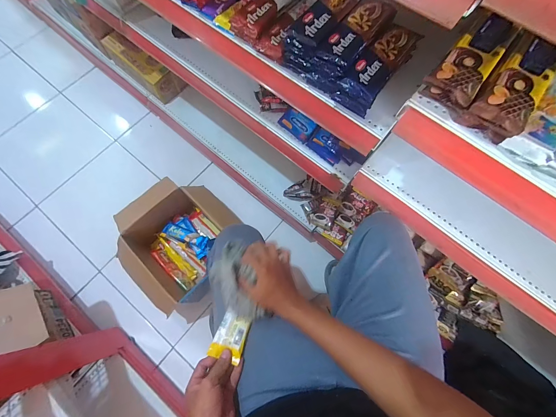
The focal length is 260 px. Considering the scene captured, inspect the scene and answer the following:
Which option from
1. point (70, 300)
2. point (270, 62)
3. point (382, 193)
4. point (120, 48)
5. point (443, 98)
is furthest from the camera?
point (120, 48)

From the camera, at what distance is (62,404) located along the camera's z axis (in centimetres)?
54.0

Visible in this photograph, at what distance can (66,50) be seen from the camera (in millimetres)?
1392

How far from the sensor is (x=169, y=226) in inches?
36.63

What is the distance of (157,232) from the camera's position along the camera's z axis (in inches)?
37.69

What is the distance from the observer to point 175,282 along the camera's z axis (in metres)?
0.878

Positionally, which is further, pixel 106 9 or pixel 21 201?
pixel 21 201

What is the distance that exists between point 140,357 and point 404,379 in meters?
0.896

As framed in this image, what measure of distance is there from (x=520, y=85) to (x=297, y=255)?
86.6 cm

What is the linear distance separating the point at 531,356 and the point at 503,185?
81.5cm

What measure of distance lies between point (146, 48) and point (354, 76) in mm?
760

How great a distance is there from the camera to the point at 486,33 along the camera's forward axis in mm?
348

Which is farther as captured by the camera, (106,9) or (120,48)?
(120,48)

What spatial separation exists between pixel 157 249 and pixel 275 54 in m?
0.788

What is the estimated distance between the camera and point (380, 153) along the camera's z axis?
577mm

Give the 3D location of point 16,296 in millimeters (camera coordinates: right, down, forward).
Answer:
(-650, 220, 640)

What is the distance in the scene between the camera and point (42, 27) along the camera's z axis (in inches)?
54.75

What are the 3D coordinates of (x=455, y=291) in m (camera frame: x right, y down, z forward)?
(0.551, 0.259, 0.799)

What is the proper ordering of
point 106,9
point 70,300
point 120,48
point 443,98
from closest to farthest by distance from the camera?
point 443,98, point 106,9, point 70,300, point 120,48

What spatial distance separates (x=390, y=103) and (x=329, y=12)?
0.187 meters

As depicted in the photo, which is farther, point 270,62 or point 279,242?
point 279,242

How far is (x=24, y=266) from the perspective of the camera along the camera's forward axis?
863 millimetres

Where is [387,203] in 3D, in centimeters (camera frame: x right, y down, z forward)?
(23.9, -1.1, 56.2)
